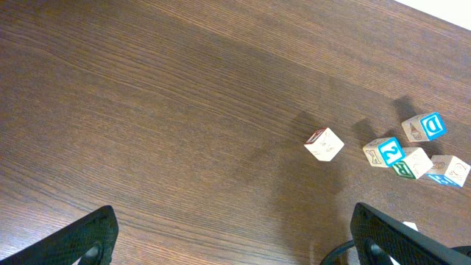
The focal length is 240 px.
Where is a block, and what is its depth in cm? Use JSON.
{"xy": [324, 144], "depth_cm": 29.3}
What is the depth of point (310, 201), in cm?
31.7
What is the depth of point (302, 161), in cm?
32.0
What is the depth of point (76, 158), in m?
0.287
